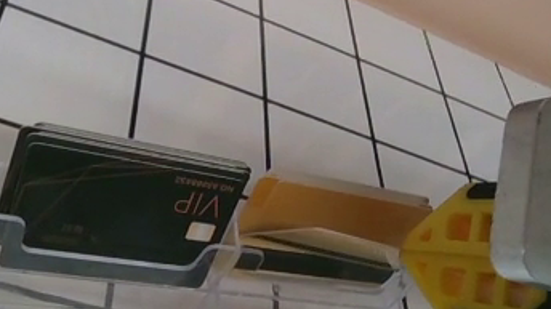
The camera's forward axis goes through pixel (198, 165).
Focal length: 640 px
Give three numbers, x, y, z, in inches: the position of the black card relative to the camera, with axes x forward, y right, z up.
Answer:
(9.4, -1.1, -0.5)
